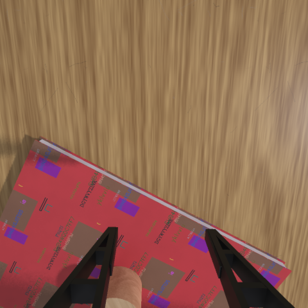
**Question:** i need the depth for the cylinder @ (123, 289)
(Unit: centimetres) Use a full sentence.
**Answer:** In this image, the depth of the cylinder @ (123, 289) is roughly 21.5 centimeters.

**Question:** i need the depth for the book @ (75, 217)
(Unit: centimetres) Use a full sentence.
**Answer:** From the lens, the book @ (75, 217) is about 22.5 centimeters away.

**Question:** How far away does the spot at (38, 64) sit from the point where this was shot (centimetres)? Use a full sentence.
**Answer:** By my estimate, the spot at (38, 64) is 20.2 centimeters from the camera.

**Question:** Compute the norm of the vector from the cylinder @ (123, 289) to the book @ (75, 217). (Unit: centimetres) Use a full sentence.
**Answer:** The distance from the cylinder @ (123, 289) to the book @ (75, 217) is 7.0 centimeters.

**Question:** From this vantage point, how far off is the spot at (155, 243) (centimetres)? Use a full sentence.
**Answer:** The spot at (155, 243) is at a depth of 23.3 centimeters.

